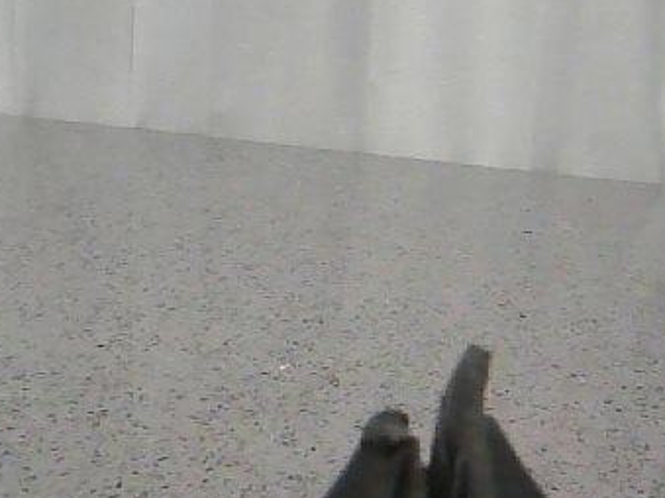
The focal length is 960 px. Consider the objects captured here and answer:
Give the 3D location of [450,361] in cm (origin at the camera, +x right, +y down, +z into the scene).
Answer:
(5.0, 4.9, 41.0)

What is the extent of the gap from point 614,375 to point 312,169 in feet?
1.187

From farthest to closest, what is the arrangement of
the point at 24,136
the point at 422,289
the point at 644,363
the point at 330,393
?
the point at 24,136 → the point at 422,289 → the point at 644,363 → the point at 330,393

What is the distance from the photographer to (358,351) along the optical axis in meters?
0.413

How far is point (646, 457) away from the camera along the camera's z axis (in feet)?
1.116

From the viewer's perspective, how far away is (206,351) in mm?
403

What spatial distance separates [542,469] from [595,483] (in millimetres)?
19

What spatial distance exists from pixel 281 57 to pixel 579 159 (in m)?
0.255

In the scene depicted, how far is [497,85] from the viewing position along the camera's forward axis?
766mm

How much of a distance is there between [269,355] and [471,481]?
0.314 meters

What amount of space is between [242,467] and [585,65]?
0.538 meters

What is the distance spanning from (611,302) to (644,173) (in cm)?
32.1

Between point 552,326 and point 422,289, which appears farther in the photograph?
point 422,289

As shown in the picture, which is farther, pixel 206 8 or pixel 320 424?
pixel 206 8

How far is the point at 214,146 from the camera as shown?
773 mm

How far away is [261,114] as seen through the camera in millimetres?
789

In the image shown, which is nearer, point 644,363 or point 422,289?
point 644,363

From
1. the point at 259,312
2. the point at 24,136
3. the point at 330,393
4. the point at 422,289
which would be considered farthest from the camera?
the point at 24,136

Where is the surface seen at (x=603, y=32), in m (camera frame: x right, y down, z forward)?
(0.213, -0.171, 0.743)

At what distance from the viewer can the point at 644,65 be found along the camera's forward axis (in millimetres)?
749

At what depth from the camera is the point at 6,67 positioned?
79.5 centimetres

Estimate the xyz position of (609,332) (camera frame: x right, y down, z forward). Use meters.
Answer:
(0.134, 0.040, 0.454)

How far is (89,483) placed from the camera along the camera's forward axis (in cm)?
30.7
